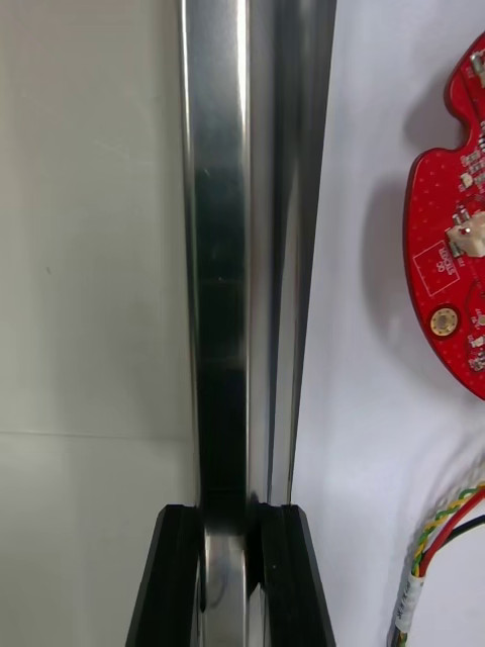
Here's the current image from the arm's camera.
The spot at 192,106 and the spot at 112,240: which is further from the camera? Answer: The spot at 112,240.
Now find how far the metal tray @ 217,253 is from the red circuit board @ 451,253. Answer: Approx. 4.7 centimetres.
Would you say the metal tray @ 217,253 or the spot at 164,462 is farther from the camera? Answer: The spot at 164,462.
